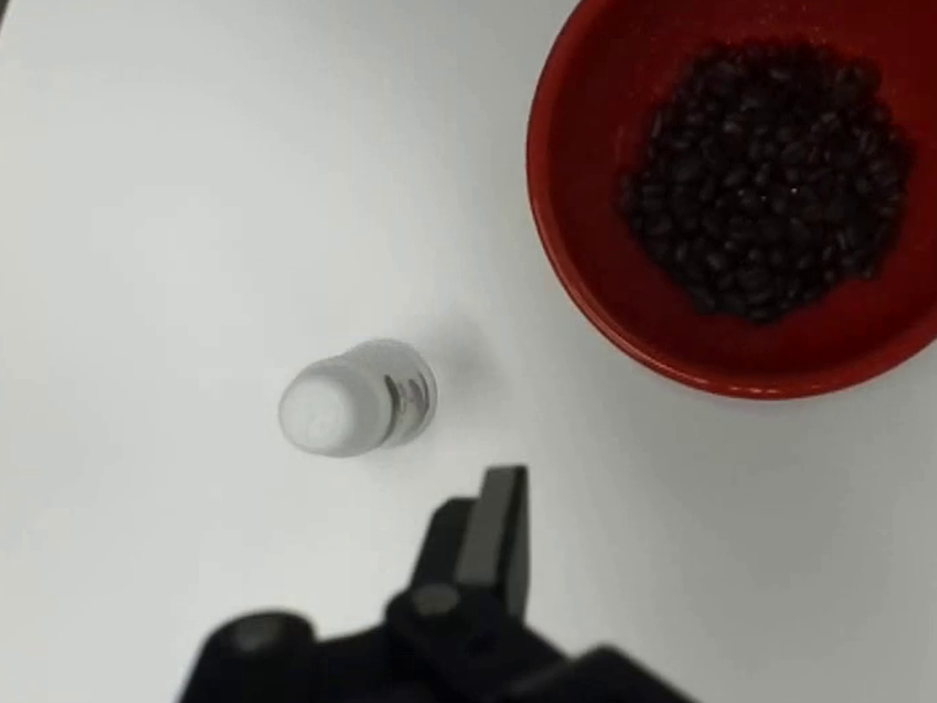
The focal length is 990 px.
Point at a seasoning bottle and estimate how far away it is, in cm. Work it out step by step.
Pixel: (359, 398)
Endpoints: (341, 354), (373, 449)
Span in the image = sqrt((373 - 341)^2 + (449 - 354)^2) = 100 px
True span: about 3.4 cm
Distance from the camera = focal length * true span / span in the image = 990 * 3.4 / 100 = 33.7 cm
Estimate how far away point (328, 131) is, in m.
0.41
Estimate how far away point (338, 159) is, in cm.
40.6
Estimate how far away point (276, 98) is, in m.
0.41
